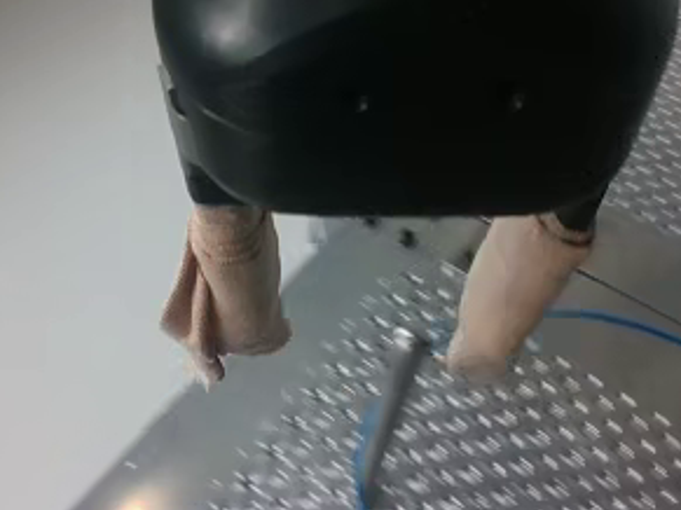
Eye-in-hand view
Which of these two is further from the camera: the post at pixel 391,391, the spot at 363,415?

the spot at 363,415

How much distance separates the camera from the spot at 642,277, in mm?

approximately 454 mm

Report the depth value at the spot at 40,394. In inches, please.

approximately 14.9 in

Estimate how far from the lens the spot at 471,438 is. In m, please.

approximately 0.380 m

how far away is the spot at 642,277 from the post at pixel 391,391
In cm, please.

approximately 26.4 cm

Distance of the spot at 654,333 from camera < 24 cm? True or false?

false

